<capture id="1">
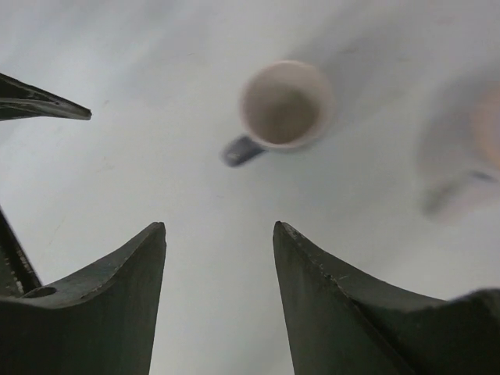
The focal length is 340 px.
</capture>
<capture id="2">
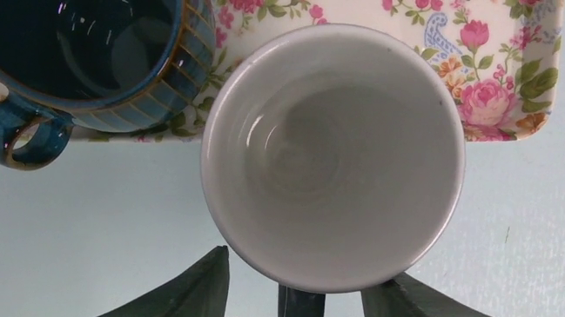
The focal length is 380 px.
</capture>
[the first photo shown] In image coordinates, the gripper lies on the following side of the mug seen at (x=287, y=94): left.
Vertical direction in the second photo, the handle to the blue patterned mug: up.
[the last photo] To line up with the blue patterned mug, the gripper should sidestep left.
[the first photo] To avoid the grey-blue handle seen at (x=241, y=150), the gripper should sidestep left.
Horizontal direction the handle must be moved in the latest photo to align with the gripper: right.
